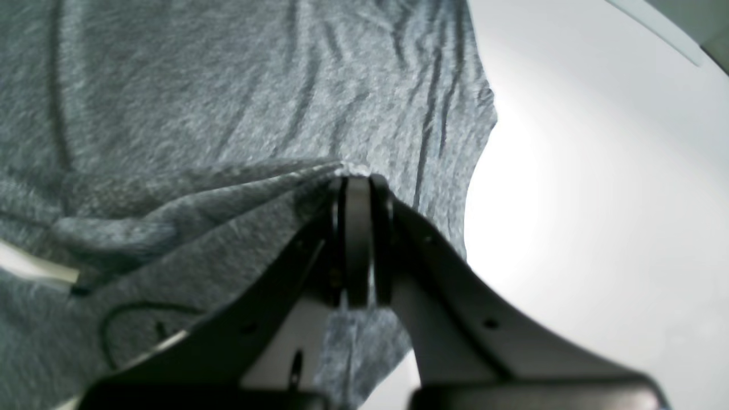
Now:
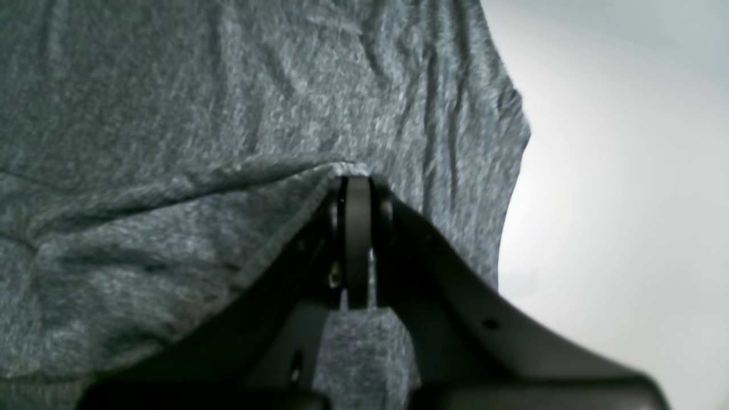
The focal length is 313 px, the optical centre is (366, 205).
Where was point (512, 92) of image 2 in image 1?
[488, 90]
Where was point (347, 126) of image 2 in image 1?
[375, 88]
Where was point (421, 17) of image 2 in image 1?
[434, 30]
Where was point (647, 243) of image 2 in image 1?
[567, 209]
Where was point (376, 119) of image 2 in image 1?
[395, 88]
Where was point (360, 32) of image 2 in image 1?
[391, 29]
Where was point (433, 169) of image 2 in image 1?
[429, 126]
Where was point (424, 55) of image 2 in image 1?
[433, 54]
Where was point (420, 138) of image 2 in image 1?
[423, 107]
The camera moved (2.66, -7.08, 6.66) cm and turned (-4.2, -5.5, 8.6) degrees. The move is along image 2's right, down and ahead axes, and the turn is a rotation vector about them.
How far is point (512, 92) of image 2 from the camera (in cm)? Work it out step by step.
In image 1: (488, 90)
Lens distortion: small
Corrected for the turn = (488, 90) rotated by (4.2, 5.5, -8.6) degrees = (507, 37)
Shift in y = 37 - 92 = -55 px
Pixels from centre = 37 - 205 = -168 px
Depth = (focal length · move down - pixels from centre · move ahead) / shift = (313 · (-7.08) - (-168) · 6.66) / (-55) = (-2216.04 - (-1118.88)) / (-55) = -1097.16 / (-55) = 19.9 cm
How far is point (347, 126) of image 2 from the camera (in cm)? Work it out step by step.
In image 1: (375, 88)
Lens distortion: small
Corrected for the turn = (375, 88) rotated by (4.2, 5.5, -8.6) degrees = (386, 58)
Shift in y = 58 - 126 = -68 px
Pixels from centre = 58 - 205 = -147 px
Depth = (focal length · move down - pixels from centre · move ahead) / shift = (313 · (-7.08) - (-147) · 6.66) / (-68) = (-2216.04 - (-979.02)) / (-68) = -1237.02 / (-68) = 18.2 cm
